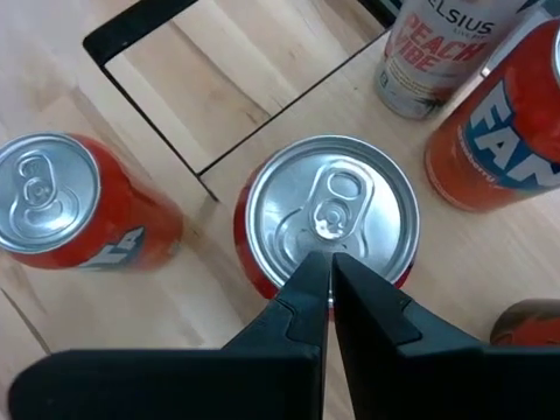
What's the straight distance from the black rod at pixel 146,111 over to the Fanta can at pixel 548,117 (metres)? Digits only.
0.272
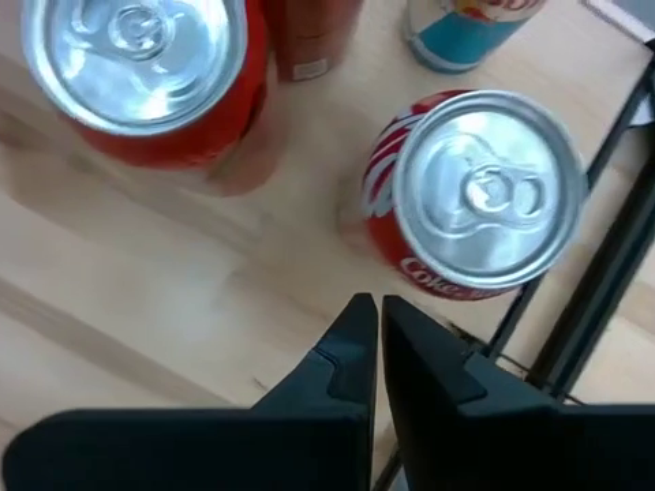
What's the straight distance from the Coca-Cola can at pixel 478,191 over to point 210,362 (metres)? Digits only.
0.220
